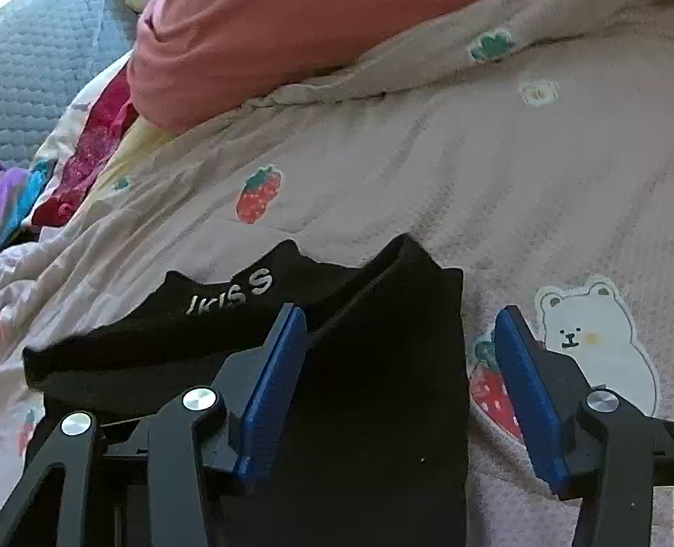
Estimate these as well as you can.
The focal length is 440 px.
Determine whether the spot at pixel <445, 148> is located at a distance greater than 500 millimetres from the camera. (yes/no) No.
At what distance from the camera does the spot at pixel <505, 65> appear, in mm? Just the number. 323
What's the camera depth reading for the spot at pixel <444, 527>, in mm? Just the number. 164
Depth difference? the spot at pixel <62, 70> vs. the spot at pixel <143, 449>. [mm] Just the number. 1096
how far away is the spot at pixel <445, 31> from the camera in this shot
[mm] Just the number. 320
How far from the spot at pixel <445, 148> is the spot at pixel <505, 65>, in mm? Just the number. 104
